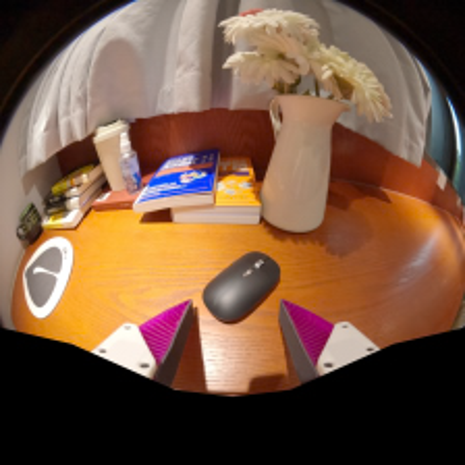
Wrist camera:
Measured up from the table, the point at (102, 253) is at 0 cm.
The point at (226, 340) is 0 cm above the table.
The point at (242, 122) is 14 cm above the table.
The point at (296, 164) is 11 cm above the table.
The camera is 21 cm above the table.
